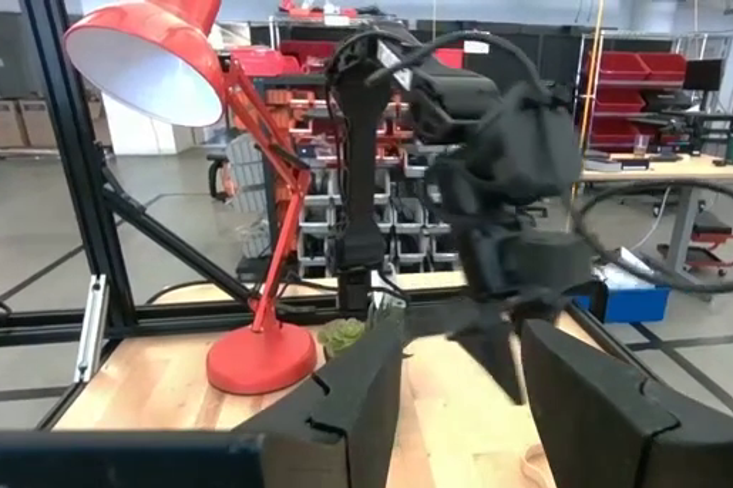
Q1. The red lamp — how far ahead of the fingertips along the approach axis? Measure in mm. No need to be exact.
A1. around 309 mm

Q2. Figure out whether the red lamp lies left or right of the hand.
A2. left

